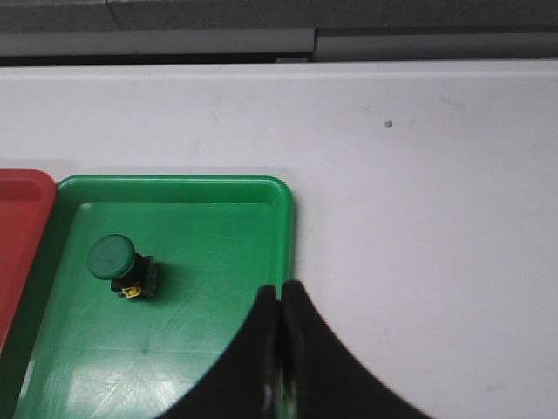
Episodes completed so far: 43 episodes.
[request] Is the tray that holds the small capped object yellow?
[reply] No, the tray is green.
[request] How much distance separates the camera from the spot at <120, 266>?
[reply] 0.342 m
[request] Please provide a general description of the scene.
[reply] A green tray rests on a pale, light-coloured surface, with part of a red object visible at the left edge. Inside the tray is a small dark object with a round green top, and dark gripper fingers extend into view from the bottom. A dark grey area runs along the top of the image.
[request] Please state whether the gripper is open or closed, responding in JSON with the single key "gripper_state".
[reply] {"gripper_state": "closed"}
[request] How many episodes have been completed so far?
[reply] A total of 43 episodes have been completed so far.
